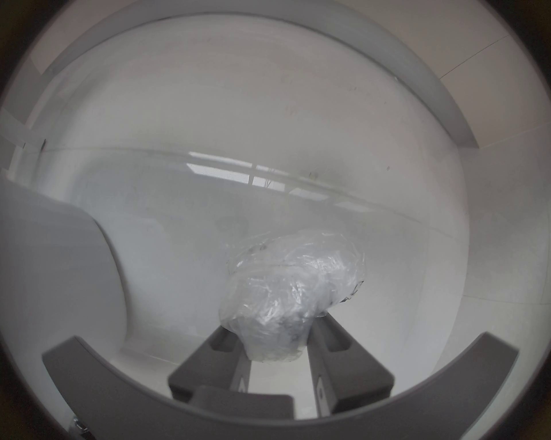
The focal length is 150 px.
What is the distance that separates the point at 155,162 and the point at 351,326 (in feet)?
0.953

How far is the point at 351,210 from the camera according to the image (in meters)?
0.160

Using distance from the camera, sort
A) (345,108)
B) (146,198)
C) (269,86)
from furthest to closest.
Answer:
1. (345,108)
2. (269,86)
3. (146,198)

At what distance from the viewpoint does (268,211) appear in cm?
13.8

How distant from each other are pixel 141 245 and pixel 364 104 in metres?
0.358

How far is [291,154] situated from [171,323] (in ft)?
0.694

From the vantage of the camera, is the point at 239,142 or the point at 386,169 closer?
the point at 239,142

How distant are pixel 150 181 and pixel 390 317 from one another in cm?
36.3

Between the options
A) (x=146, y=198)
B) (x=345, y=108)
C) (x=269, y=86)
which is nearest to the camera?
(x=146, y=198)

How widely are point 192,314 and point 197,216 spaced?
94mm

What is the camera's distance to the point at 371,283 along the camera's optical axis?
0.163 metres

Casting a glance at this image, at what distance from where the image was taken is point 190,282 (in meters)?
0.117

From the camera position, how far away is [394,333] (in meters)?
0.177

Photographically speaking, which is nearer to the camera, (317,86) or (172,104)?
(172,104)

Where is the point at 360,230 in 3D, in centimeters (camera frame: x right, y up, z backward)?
(9.9, -1.2, -16.2)

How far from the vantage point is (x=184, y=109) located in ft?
0.405

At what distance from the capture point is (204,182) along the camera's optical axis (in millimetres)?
126

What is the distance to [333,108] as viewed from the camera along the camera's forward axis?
0.168 metres

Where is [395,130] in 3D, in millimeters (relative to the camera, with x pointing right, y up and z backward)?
(222, 167, -202)

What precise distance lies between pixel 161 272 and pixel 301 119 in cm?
21.9

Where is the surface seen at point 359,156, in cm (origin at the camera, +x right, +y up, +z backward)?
(11.0, 8.4, -17.0)

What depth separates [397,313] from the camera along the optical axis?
178 millimetres

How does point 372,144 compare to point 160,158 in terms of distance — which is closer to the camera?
point 160,158
